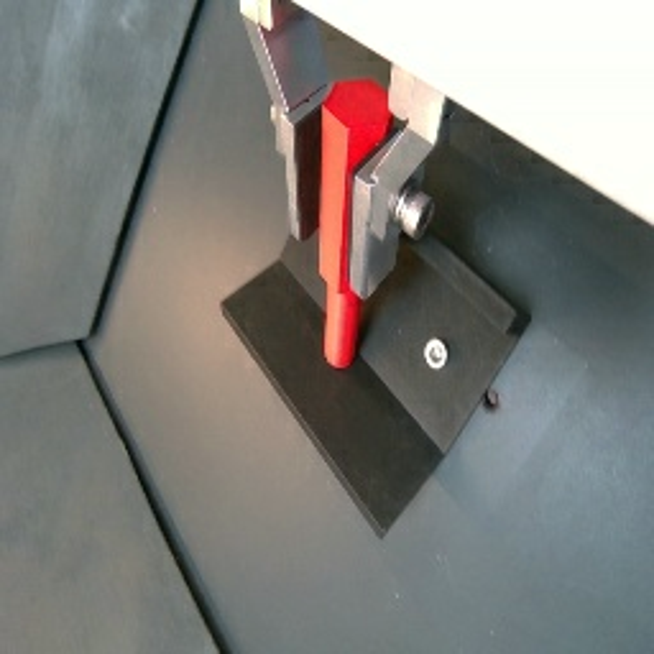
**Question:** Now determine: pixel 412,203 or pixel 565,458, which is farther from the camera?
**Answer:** Pixel 565,458

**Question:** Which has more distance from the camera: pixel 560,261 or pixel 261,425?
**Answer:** Pixel 261,425

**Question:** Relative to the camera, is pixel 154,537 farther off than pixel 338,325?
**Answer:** Yes

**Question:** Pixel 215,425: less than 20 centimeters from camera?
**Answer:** No

